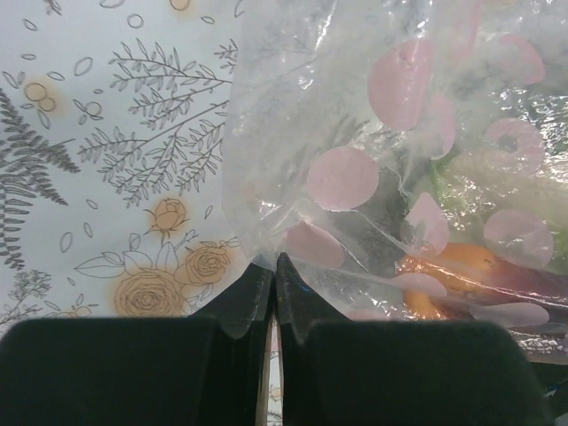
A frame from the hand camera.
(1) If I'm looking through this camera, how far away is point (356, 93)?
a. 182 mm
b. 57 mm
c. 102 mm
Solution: a. 182 mm
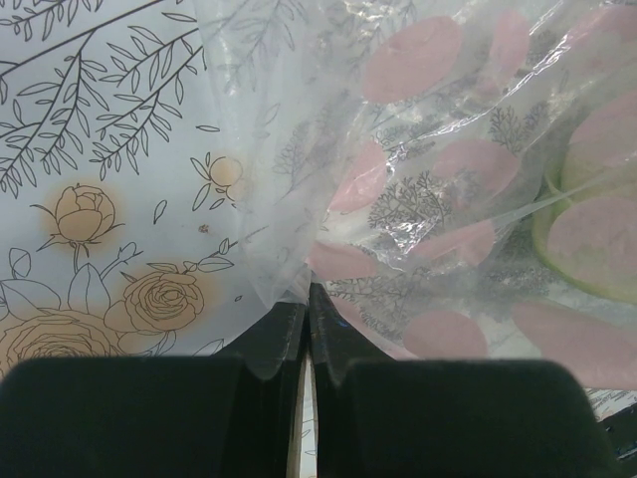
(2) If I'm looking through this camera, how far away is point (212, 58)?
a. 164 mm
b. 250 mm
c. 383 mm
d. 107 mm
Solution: d. 107 mm
